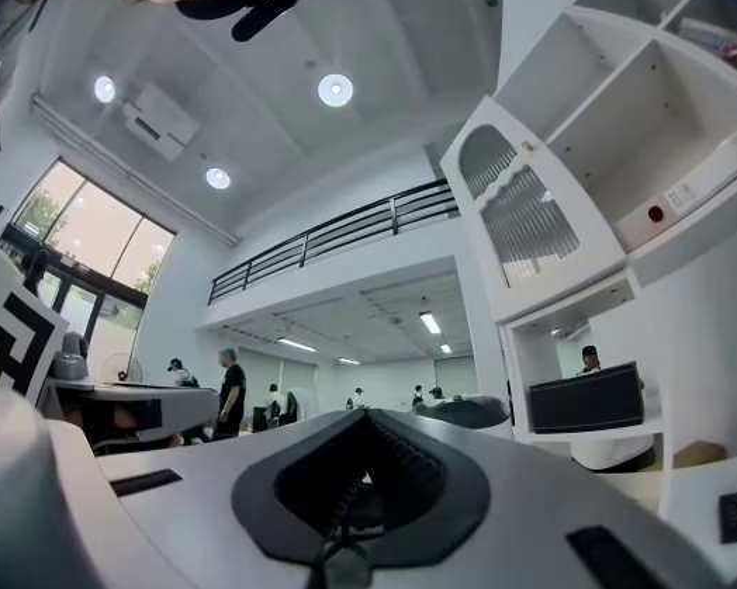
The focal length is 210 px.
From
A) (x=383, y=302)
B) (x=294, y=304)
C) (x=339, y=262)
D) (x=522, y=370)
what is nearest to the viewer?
(x=522, y=370)

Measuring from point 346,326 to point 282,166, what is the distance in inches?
150.01

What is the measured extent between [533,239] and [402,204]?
8.943 feet

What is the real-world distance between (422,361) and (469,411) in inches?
211.57

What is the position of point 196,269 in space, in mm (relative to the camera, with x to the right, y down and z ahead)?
(-4070, -658, 4225)

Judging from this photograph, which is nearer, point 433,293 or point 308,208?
point 433,293

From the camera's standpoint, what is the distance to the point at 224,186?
3863 millimetres

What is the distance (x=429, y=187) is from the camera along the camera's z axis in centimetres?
276.4

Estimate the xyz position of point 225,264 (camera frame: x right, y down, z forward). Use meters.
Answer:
(-3.607, -0.791, 4.791)

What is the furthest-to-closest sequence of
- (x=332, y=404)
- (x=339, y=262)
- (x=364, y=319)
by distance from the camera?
(x=332, y=404)
(x=364, y=319)
(x=339, y=262)

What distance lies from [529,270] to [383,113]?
15.631ft

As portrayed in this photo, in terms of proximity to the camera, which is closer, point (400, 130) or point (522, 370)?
point (522, 370)

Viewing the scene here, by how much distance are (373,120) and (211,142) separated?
3370 millimetres

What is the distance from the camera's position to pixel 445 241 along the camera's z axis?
2.11m

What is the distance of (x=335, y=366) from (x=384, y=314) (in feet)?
12.69

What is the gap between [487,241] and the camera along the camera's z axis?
0.50 meters

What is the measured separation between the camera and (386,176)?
11.220ft

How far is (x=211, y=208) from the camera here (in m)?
4.54

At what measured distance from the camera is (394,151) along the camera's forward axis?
3.57m

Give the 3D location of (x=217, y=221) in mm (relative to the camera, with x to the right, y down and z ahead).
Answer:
(-3945, -1971, 4773)

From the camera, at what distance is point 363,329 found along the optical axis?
14.637 ft

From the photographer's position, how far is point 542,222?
358mm

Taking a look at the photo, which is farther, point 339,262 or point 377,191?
point 377,191
